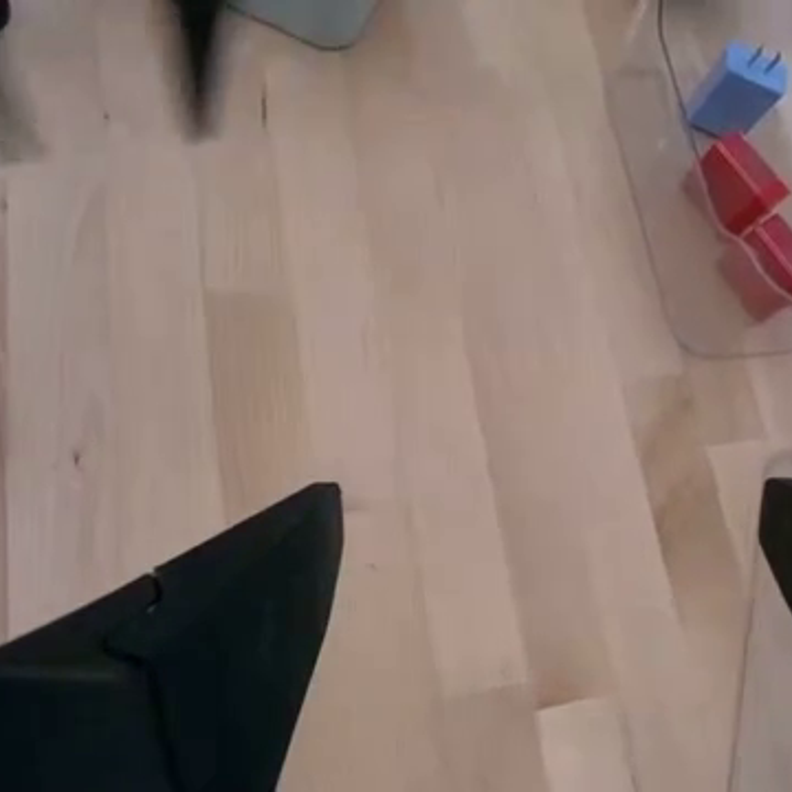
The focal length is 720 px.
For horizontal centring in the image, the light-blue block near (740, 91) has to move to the left.
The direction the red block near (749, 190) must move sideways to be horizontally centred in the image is left.
